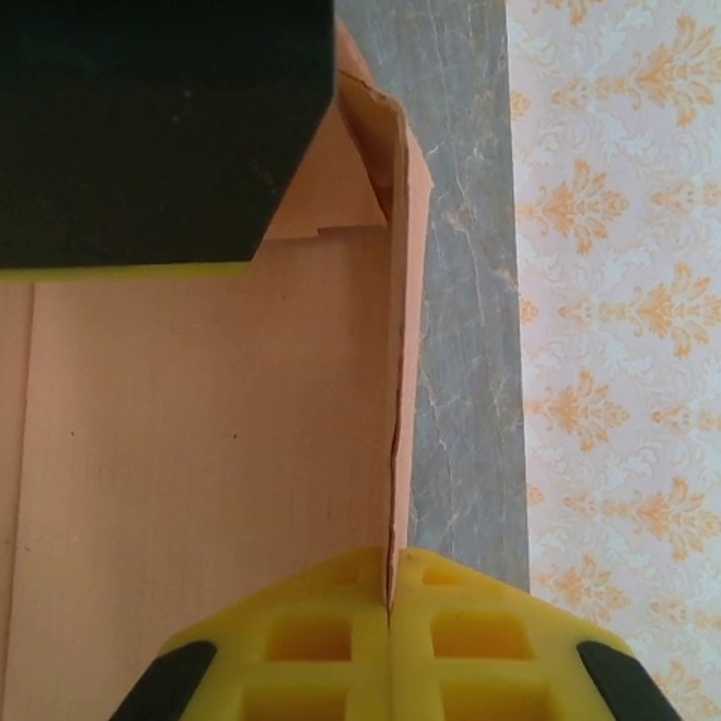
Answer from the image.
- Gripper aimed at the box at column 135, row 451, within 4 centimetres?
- no
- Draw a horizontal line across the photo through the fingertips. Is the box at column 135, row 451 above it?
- yes
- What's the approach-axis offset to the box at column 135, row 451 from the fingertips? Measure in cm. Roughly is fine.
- approx. 5 centimetres
